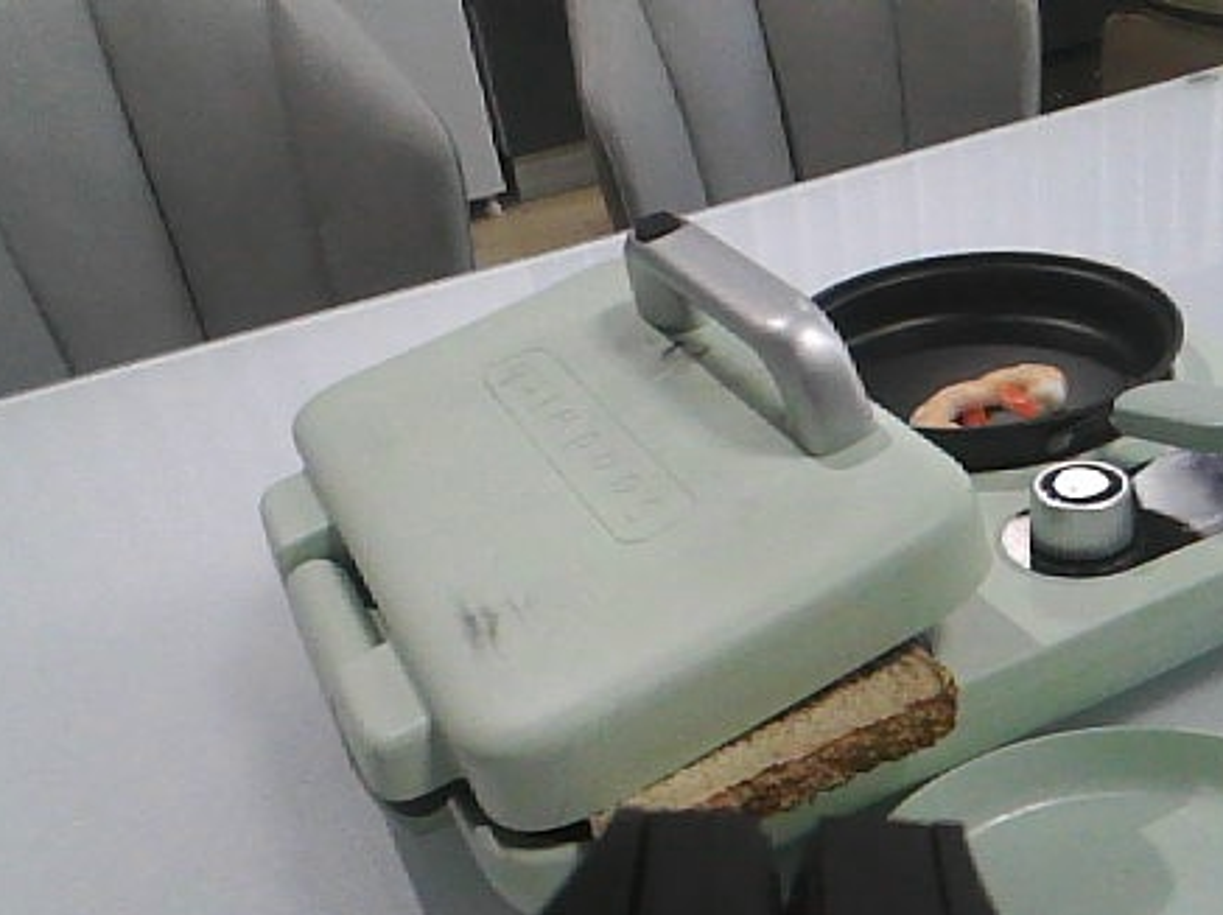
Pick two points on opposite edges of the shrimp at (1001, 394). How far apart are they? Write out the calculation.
True size: about 5.9 cm
Endpoints: (920, 407), (1063, 385)
Apparent size = sqrt((1063 - 920)^2 + (407 - 385)^2) = 145 px
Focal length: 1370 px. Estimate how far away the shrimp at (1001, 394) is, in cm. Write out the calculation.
Depth = focal length * true size / apparent size = 1370 * 5.9 / 145 = 55.7 cm
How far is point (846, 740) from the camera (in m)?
0.370
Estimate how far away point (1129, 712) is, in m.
0.473
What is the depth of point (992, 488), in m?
0.494
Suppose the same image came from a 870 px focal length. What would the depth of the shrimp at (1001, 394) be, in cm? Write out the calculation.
Depth = focal length * true size / apparent size = 870 * 5.9 / 145 = 35.4 cm
